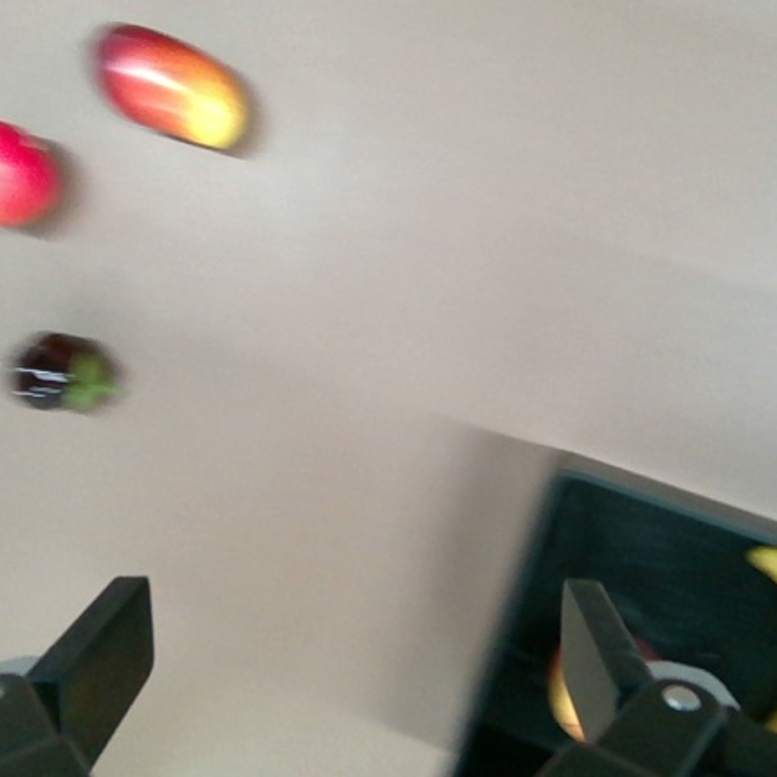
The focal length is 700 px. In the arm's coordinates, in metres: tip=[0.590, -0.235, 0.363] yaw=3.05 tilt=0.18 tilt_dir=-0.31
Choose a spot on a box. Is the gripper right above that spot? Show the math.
Box: at (666, 561)
Spot straight below the gripper: (471, 410)
Error right in the picture ≈ 0.139 m
Error up in the picture ≈ -0.109 m
Picture right, in the arm's axes = (cos(yaw), sin(yaw)) = (cos(3.05), sin(3.05)) = (-0.996, 0.091)
Picture up, in the arm's axes = (-sin(yaw), cos(yaw)) = (-0.091, -0.996)
Move = error right × picture right + error up × picture up = 0.139 × (-0.996, 0.091) + (-0.109) × (-0.091, -0.996) = (-0.129, 0.121) m
Goal = tip + move = (0.590, -0.235) + (-0.129, 0.121) = (0.461, -0.114) m
Distance to move = √((-0.129)² + 0.121²) = 0.177 m
Lined up (within 0.02 m)? 0.177 ≥ 0.02, so no
